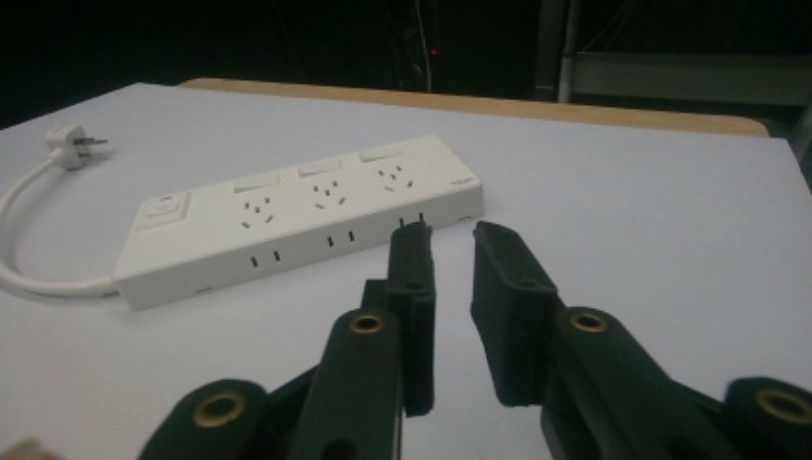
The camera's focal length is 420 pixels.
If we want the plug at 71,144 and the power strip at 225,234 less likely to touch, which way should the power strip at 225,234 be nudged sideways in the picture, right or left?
right
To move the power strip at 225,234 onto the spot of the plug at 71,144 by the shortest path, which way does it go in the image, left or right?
left
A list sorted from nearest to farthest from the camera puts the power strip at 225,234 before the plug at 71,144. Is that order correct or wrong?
correct
